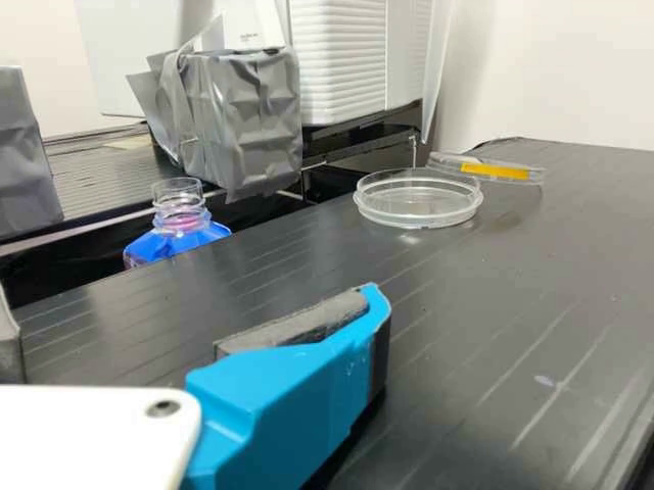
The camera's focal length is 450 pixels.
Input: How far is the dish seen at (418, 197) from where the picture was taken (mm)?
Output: 344 millimeters
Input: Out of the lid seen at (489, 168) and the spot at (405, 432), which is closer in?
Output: the spot at (405, 432)
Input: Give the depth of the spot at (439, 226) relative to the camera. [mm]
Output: 297 millimeters
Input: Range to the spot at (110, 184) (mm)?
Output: 453 millimeters
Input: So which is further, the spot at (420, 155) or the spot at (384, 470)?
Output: the spot at (420, 155)
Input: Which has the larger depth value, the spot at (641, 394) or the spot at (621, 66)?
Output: the spot at (621, 66)
